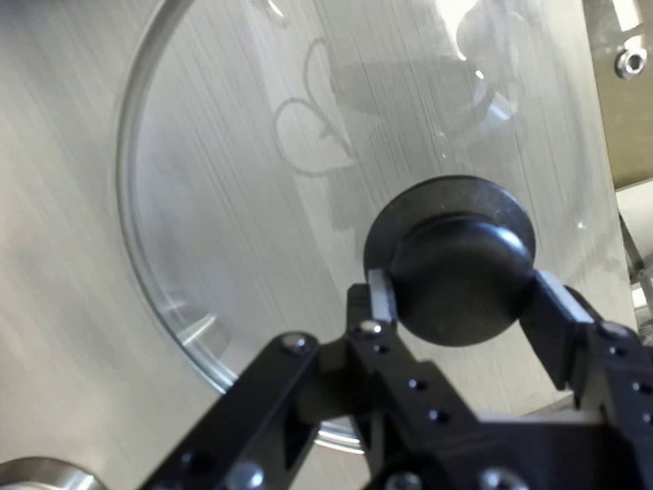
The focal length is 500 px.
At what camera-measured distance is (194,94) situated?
11.46 inches

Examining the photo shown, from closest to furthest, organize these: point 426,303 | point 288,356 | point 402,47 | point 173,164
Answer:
point 288,356 < point 426,303 < point 402,47 < point 173,164

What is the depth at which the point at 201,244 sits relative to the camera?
32.3 cm

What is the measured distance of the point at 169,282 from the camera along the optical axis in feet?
1.099

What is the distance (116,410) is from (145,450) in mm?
40

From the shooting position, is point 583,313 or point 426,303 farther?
point 426,303

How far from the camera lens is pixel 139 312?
347 mm

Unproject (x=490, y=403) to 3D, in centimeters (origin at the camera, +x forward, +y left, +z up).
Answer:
(34.4, -11.5, -11.2)

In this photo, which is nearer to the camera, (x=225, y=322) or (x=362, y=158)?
(x=362, y=158)

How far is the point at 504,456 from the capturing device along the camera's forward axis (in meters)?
0.074

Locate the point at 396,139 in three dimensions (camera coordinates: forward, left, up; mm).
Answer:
(285, -41, 61)

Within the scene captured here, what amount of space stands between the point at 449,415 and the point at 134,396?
0.335 meters

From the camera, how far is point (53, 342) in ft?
1.184

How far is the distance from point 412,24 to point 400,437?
0.232 metres

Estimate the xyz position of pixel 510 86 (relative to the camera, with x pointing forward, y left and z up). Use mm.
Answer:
(267, -101, 87)

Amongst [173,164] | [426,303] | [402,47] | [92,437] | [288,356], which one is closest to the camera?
[288,356]

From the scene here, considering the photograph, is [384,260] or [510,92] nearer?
[384,260]

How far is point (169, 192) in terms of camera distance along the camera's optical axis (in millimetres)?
314

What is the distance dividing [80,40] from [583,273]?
1.057 feet

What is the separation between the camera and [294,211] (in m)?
0.308

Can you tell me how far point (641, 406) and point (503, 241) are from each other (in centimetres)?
7.1

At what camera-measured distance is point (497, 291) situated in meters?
0.154

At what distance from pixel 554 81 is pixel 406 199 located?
151mm
